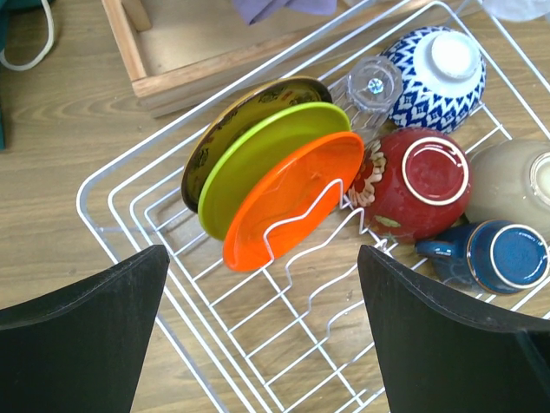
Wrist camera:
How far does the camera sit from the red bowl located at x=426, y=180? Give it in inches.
11.2in
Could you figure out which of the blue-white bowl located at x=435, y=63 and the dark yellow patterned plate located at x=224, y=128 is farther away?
the blue-white bowl
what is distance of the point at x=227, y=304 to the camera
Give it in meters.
0.342m
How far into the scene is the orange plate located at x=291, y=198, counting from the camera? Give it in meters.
0.271m
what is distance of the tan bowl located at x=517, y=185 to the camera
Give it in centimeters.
29.9cm
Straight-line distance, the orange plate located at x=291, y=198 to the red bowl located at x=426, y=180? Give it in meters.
0.115m
